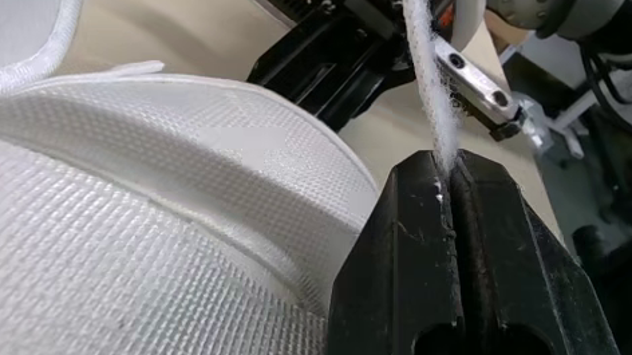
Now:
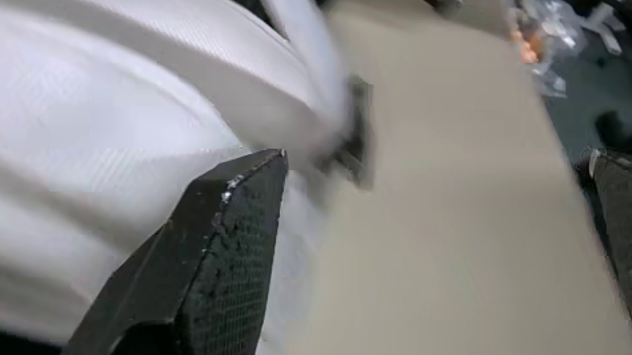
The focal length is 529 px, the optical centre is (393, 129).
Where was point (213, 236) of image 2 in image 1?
on the gripper
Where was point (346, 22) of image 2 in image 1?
[370, 124]
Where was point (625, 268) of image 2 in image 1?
on the gripper
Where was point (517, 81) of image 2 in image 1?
[533, 205]
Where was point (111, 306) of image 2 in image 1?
on the gripper
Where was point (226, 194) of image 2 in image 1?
on the gripper
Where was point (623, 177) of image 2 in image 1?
on the gripper
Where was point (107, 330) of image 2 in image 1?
on the gripper
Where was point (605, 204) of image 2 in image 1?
on the gripper
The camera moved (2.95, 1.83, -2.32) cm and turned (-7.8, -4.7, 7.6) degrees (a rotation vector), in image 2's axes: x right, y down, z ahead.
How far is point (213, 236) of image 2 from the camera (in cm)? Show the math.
Match in image 1: it moves with the camera, so can't triangulate
Depth ~ 6.6 cm
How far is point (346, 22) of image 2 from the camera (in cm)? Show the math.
Match in image 1: (370, 124)
Lens distortion: small
Corrected for the turn = (370, 124) rotated by (7.8, 4.7, -7.6) degrees = (408, 52)
Disparity in x = 408 - 346 = 62 px
Pixels from centre = 408 - 393 = 15 px
Depth = (focal length * move right - pixels from centre * move ahead) / disparity = (529 * 2.95 - 15 * (-2.32)) / 62 = (1560.55 - (-34.8)) / 62 = 1595.35 / 62 = 25.7 cm
